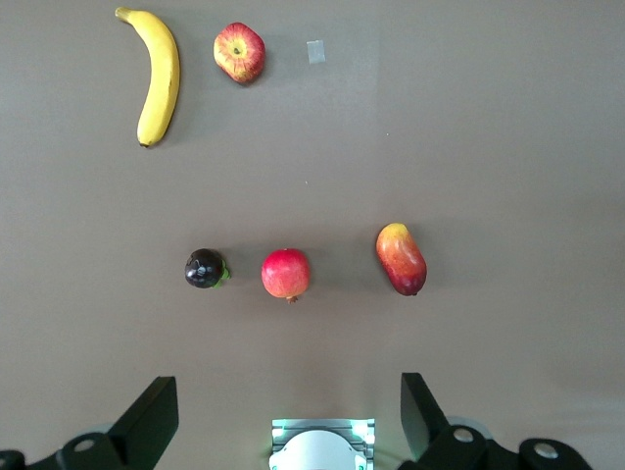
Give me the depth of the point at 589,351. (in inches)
That's 26.6in.

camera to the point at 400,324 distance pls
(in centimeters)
The depth is 66.6cm.

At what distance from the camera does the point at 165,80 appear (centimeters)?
Looks like 54.0cm.

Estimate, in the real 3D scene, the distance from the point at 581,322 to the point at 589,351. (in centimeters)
My estimate is 6.4cm.

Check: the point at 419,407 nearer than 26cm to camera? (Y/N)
Y

